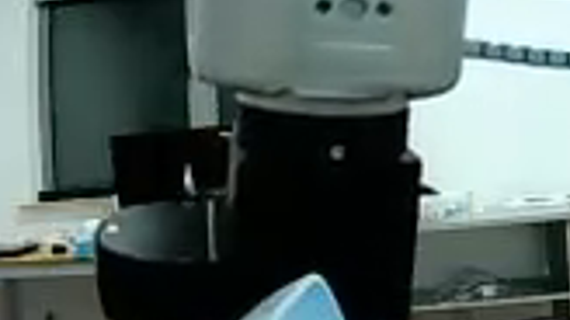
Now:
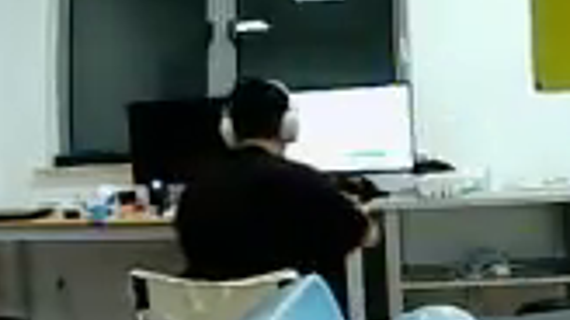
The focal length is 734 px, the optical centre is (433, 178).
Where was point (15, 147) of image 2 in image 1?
[0, 184]
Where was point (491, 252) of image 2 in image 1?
[478, 273]
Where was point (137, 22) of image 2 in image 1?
[117, 55]
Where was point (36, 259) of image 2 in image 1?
[24, 295]
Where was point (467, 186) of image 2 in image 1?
[450, 208]
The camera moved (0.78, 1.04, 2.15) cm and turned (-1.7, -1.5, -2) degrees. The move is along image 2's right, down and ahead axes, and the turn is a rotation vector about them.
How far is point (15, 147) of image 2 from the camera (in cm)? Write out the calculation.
Same point in image 1: (0, 184)
Lens distortion: too large to triangulate
Estimated depth ≈ 281.5 cm
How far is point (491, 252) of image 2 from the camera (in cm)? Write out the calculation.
Same point in image 1: (478, 273)
Lens distortion: small
With the camera's turn undone = (478, 273) rotated by (1.7, 1.5, 2) degrees = (494, 253)
Disparity in x = 494 − 491 = 3 px, too small to triangulate
Estimated depth ≈ 272.5 cm
